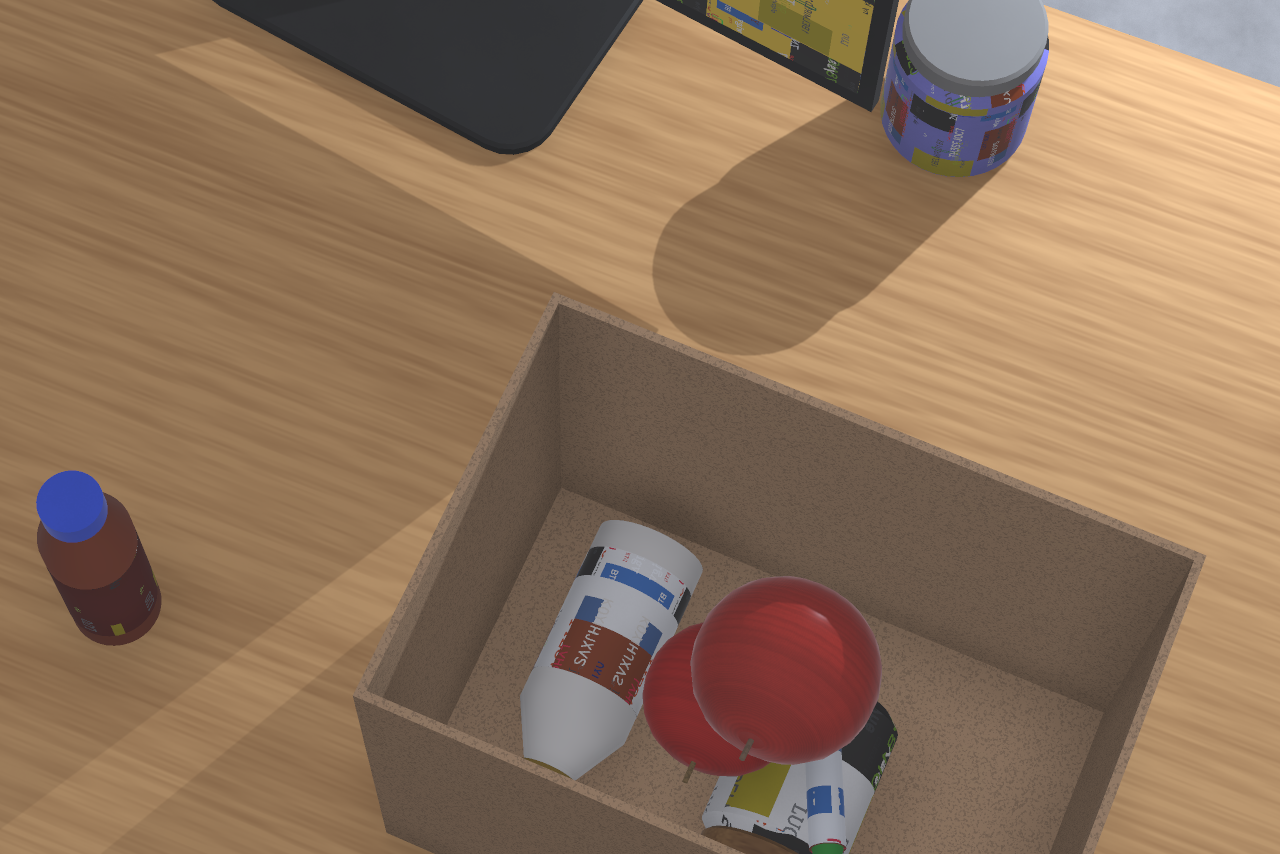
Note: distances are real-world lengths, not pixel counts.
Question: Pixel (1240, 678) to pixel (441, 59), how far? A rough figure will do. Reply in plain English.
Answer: Just about 53 cm.

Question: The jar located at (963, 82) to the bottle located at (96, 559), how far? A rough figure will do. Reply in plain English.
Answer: Just about 49 cm.

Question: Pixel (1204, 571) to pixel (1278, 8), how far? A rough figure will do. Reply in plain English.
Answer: Just about 127 cm.

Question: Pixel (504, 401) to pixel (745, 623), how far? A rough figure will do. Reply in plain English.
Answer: Just about 14 cm.

